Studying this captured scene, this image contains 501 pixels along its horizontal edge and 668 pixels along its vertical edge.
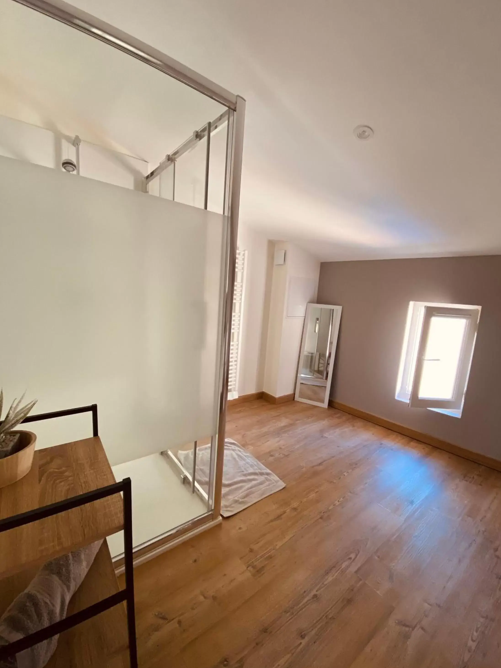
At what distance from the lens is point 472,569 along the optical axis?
5.29 ft

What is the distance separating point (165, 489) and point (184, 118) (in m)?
2.35

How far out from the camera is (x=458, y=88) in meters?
1.14

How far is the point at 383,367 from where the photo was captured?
3.31 metres

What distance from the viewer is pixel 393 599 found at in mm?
1401

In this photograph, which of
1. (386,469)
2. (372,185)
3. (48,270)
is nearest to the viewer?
(48,270)

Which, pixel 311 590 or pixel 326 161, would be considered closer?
pixel 311 590

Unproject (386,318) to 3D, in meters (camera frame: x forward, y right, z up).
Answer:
(3.28, 1.59, 0.18)

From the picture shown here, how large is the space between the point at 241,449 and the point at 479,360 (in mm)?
2420

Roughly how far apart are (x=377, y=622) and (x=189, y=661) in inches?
33.7

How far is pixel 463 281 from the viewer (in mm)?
2749

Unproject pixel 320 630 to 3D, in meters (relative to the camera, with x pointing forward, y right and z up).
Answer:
(1.24, 0.31, -1.32)

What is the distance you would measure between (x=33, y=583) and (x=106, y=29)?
75.5 inches

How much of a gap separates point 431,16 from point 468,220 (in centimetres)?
148

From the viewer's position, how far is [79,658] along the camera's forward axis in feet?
2.64

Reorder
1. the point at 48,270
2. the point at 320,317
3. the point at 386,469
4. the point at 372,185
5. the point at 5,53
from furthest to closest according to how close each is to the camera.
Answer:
1. the point at 320,317
2. the point at 386,469
3. the point at 372,185
4. the point at 5,53
5. the point at 48,270

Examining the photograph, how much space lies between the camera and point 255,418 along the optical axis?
10.8ft

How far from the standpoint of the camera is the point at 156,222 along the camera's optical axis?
1.28 meters

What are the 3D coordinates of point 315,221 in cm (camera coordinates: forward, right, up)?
(265, 61, 106)

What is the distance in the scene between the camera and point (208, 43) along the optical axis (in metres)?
1.20

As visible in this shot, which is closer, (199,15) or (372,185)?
(199,15)

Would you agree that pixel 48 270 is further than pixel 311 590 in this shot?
No

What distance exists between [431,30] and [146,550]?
259cm
